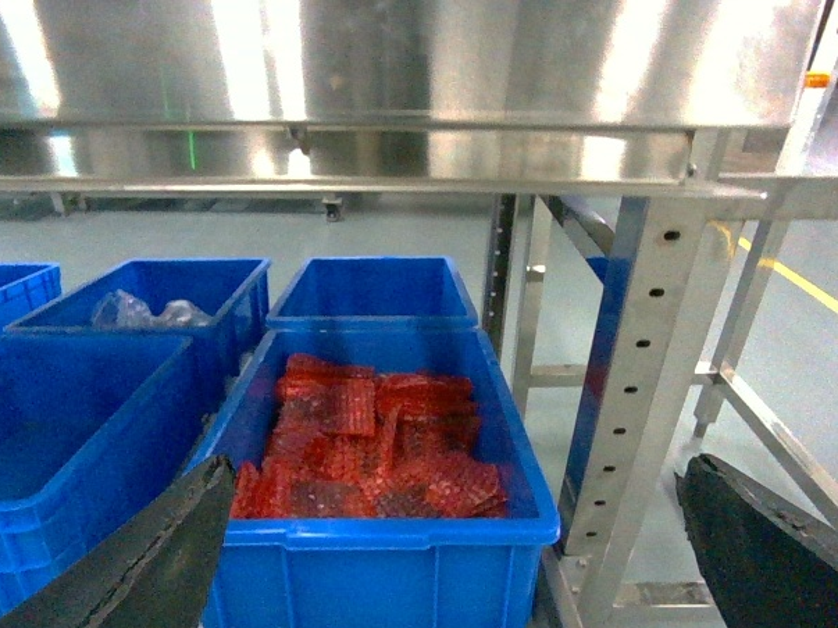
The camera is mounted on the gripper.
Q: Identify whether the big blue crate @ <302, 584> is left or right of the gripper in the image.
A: Left.
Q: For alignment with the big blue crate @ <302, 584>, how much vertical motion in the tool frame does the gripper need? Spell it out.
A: Down by three hundred sixty millimetres.
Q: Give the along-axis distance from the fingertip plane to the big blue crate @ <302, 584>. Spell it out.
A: Two hundred forty-two millimetres.
